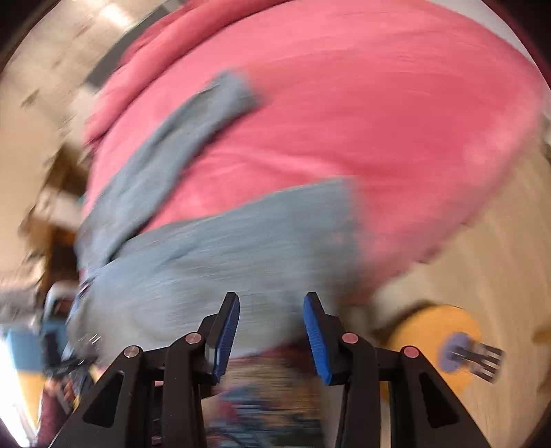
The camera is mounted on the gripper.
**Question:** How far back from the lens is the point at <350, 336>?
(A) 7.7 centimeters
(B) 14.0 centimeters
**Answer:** A

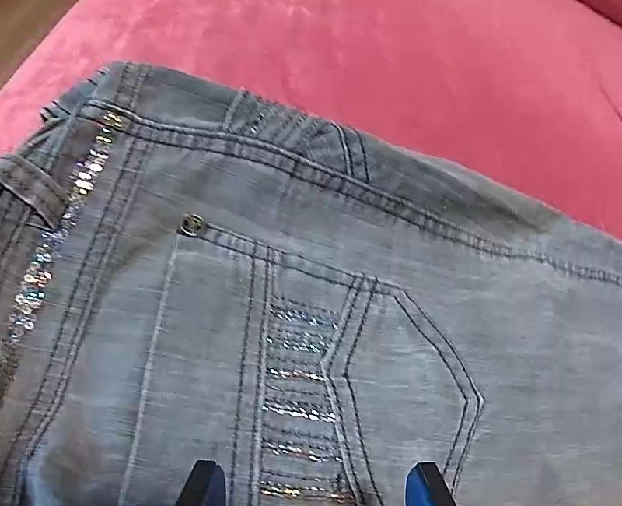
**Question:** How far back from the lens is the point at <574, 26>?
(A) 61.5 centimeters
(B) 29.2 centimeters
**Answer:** A

